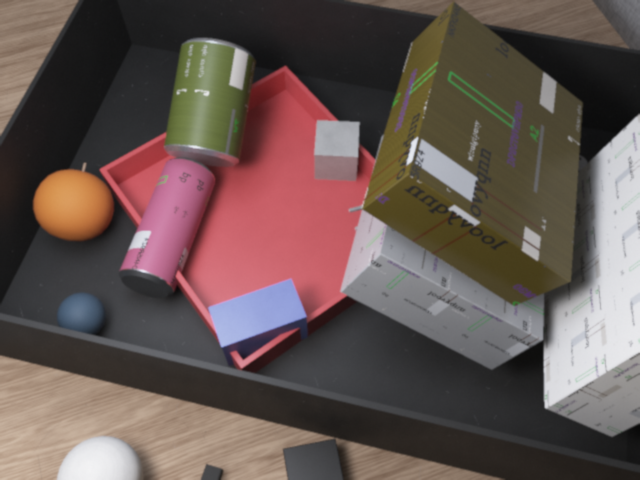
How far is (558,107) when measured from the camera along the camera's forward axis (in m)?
0.595

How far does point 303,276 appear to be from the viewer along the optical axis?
67.8 centimetres

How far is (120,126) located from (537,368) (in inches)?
19.91

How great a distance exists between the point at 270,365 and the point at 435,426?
0.620 ft

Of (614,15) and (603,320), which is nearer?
(603,320)

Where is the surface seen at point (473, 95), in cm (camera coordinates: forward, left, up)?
(53.6, -11.9, 11.2)

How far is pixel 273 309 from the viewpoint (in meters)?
0.606

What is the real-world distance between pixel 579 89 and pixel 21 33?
652 millimetres

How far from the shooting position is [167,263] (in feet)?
2.082

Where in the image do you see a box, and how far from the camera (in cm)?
(481,160), 50.8 cm

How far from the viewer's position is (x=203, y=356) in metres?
0.642

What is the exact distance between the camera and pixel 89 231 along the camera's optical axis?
2.171 ft

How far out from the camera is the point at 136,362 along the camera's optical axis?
1.798 feet

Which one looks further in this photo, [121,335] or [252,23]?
[252,23]

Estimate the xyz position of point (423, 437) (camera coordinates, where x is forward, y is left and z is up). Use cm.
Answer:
(53.6, -8.0, -15.3)

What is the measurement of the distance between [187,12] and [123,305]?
0.330 m

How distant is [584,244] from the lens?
0.577 meters

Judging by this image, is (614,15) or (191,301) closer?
(191,301)
